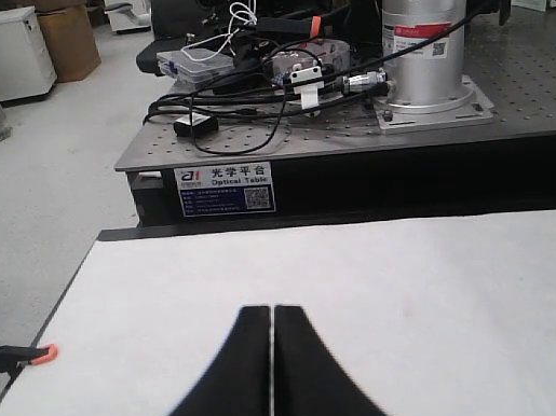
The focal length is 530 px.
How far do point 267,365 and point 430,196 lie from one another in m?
0.551

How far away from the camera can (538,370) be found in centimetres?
38.4

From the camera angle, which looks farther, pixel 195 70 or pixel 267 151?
pixel 195 70

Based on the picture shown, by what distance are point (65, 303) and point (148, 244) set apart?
106 mm

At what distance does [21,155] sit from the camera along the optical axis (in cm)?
281.3

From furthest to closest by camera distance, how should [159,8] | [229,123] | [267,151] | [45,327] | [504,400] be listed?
1. [159,8]
2. [229,123]
3. [267,151]
4. [45,327]
5. [504,400]

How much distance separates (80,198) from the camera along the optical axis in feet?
7.467

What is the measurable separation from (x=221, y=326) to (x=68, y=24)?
398.7 centimetres

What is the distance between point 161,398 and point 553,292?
324 mm

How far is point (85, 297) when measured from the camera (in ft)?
1.696

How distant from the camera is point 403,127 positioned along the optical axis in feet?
2.005

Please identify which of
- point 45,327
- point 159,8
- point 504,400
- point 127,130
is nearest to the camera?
point 504,400

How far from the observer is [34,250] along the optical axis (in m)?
1.957

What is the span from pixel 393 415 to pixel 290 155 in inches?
12.36

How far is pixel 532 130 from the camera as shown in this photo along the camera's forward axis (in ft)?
1.898

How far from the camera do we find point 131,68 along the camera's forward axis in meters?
4.009

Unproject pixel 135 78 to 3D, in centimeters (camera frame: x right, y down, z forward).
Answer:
(-101.4, -92.7, 377.0)

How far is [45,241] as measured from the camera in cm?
199.9

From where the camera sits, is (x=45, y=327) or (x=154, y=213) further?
(x=154, y=213)

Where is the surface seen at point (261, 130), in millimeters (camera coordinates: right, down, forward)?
(-20, -96, 656)

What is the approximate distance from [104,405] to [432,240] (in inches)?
12.90

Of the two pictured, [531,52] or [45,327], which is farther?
[531,52]

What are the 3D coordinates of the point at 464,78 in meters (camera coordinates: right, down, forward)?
(0.244, -0.170, 0.704)
